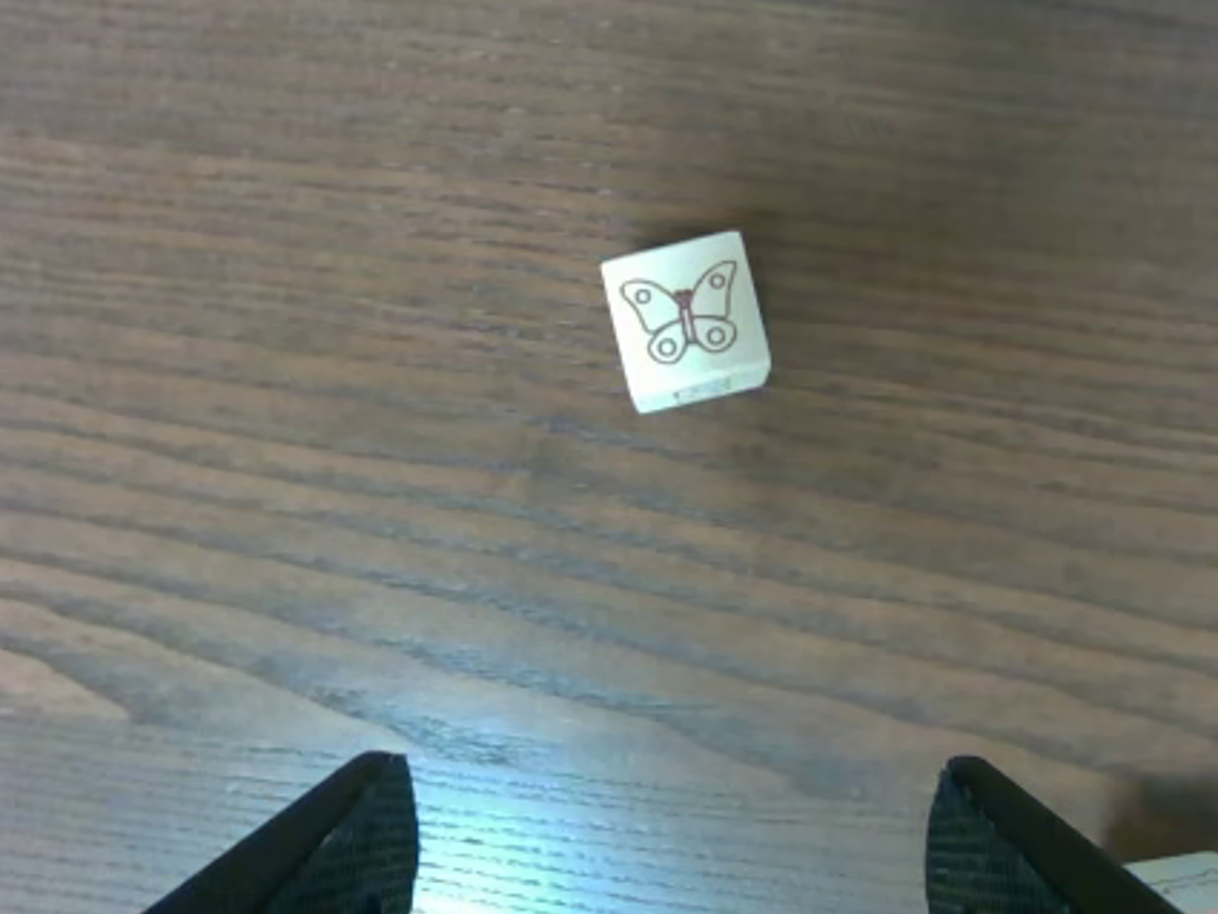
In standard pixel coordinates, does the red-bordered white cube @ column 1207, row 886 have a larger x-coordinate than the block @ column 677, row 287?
Yes.

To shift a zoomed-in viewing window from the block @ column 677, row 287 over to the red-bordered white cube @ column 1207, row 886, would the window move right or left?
Right.

